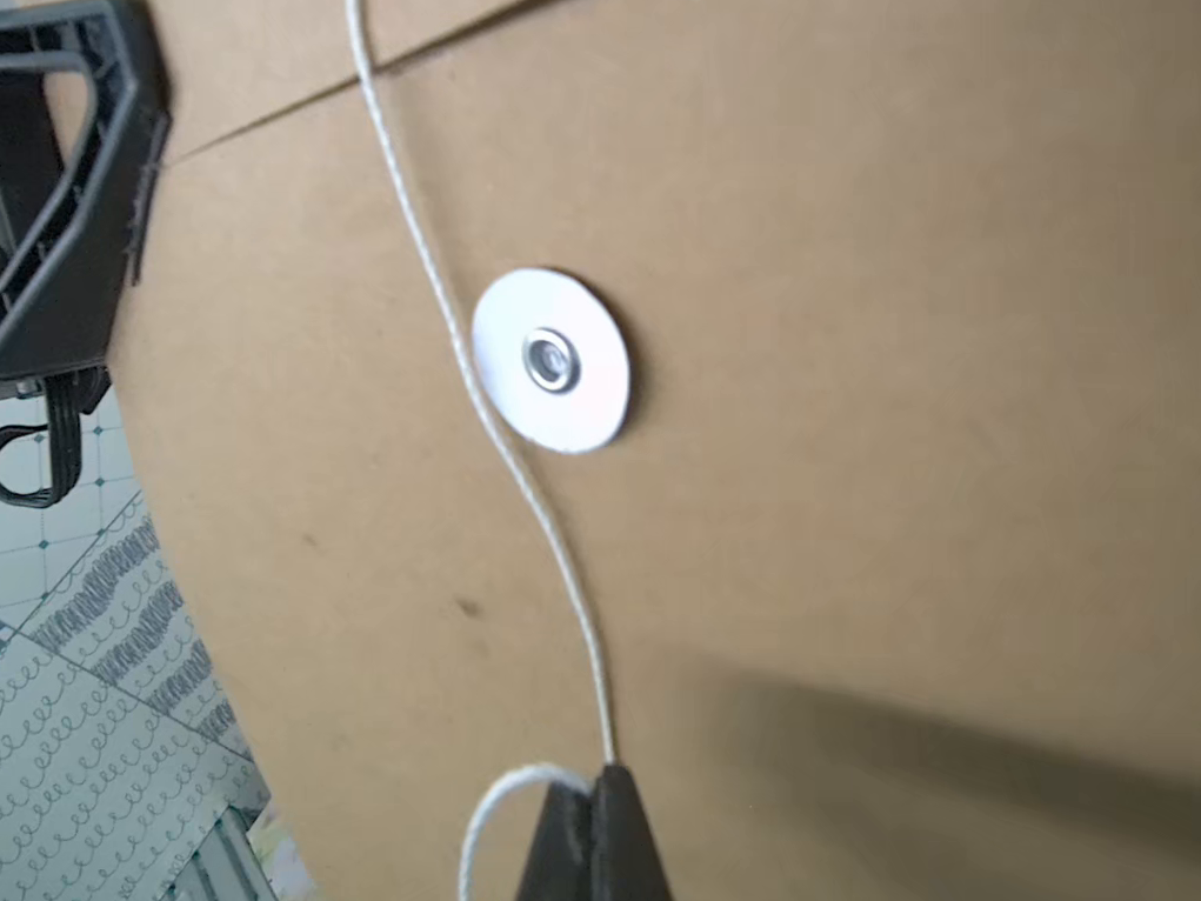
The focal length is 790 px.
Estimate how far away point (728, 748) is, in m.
0.103
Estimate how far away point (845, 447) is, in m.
0.077
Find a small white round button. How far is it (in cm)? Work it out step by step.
Location: (546, 338)
Edges: (518, 270), (586, 451)
Span in pixels = √((586 - 518)² + (451 - 270)²) = 193 px
Physical span ≈ 2.2 cm
Depth = focal length × physical span / span in pixels = 790 × 2.2 / 193 = 9.0 cm
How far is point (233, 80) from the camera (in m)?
0.114
